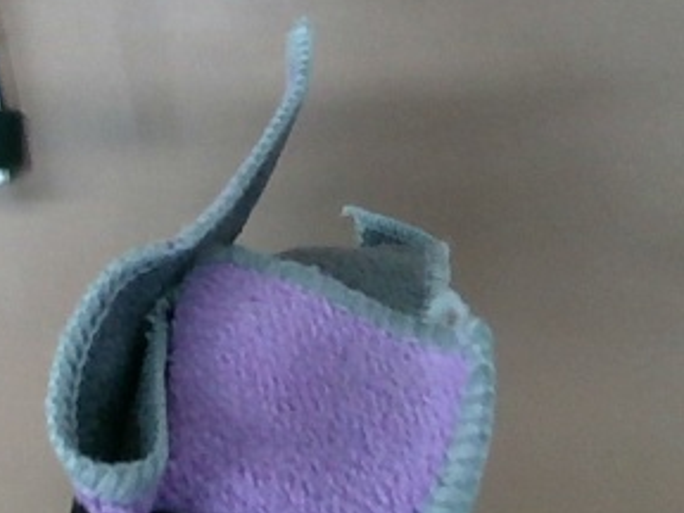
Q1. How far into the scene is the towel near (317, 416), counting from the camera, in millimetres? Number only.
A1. 134

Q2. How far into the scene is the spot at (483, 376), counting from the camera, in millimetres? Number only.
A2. 142

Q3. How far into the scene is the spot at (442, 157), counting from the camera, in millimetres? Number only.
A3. 511

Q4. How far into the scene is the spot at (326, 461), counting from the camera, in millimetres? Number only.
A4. 133

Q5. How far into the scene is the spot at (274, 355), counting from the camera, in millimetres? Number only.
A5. 136

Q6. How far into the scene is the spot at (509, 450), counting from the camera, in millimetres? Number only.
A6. 542

